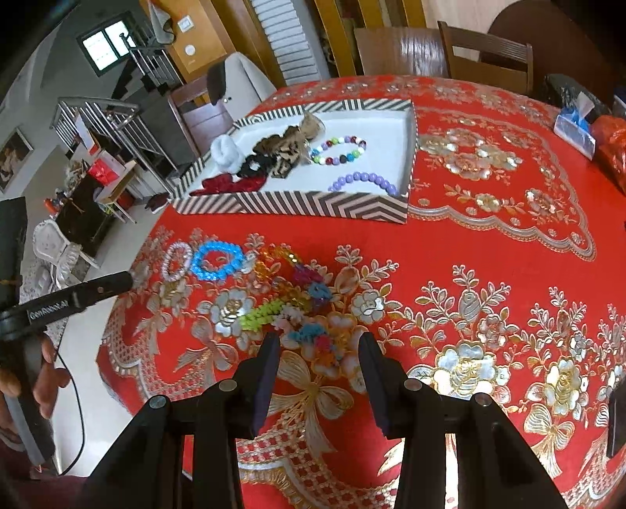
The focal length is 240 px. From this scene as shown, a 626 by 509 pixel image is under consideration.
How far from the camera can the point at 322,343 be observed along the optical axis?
7.11 inches

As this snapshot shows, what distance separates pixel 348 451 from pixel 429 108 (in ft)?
1.606

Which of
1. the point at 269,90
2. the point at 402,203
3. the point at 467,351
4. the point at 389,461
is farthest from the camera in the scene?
the point at 269,90

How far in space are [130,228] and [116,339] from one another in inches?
100.39

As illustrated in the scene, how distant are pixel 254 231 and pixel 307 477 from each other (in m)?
0.242

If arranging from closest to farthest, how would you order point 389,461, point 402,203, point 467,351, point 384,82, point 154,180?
1. point 389,461
2. point 467,351
3. point 402,203
4. point 384,82
5. point 154,180

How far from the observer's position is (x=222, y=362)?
194mm

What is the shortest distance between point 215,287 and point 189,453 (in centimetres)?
17.2

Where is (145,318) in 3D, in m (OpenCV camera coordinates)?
(-0.216, 0.052, 0.249)

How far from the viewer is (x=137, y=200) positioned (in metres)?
2.323

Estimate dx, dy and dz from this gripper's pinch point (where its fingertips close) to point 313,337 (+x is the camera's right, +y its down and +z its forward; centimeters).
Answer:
(-0.3, 1.0, 5.5)

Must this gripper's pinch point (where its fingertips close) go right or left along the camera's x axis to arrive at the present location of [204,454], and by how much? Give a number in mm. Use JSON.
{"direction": "left", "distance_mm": 30}

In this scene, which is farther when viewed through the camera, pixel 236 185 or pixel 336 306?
pixel 236 185

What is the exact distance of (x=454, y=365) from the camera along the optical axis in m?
0.145

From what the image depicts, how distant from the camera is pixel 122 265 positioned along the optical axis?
1.741 m

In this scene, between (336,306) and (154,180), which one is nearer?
(336,306)

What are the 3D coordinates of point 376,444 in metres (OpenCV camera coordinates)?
(0.042, 0.115, 0.134)

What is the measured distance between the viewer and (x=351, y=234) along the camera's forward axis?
22.2cm

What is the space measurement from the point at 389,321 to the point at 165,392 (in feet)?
0.749

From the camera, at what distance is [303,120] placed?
296mm

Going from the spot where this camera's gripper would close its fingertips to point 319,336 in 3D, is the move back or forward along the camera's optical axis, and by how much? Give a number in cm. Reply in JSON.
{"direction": "forward", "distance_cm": 5.5}

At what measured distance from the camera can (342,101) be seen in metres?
0.307

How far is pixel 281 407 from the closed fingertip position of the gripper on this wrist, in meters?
0.076

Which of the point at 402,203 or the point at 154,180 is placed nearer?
the point at 402,203

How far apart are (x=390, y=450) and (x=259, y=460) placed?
9.9cm

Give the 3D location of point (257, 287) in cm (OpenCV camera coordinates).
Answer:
(-5.5, 0.9, 22.2)

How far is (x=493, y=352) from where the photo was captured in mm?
138
